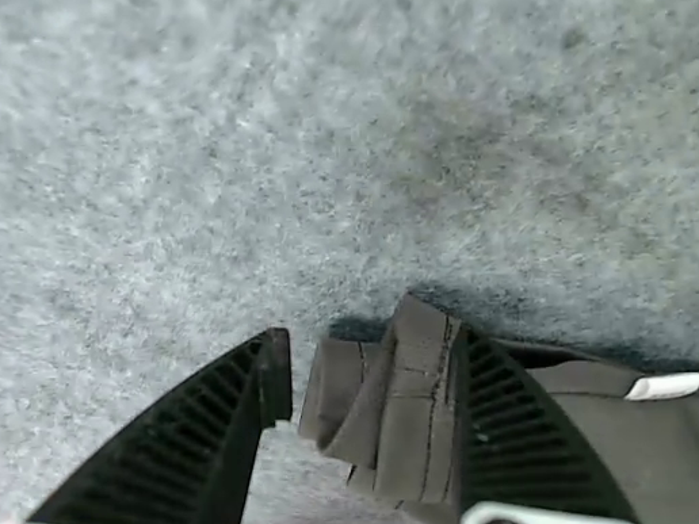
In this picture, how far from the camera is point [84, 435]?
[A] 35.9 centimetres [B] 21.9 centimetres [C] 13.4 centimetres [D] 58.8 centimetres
B
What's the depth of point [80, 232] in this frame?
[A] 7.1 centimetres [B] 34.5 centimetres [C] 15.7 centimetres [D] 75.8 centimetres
C
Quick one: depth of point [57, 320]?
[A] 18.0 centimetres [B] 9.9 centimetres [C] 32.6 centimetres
A
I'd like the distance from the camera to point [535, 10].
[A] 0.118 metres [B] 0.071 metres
A
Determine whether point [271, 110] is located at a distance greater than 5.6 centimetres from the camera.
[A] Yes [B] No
A
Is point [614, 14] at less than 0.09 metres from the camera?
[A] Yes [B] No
B
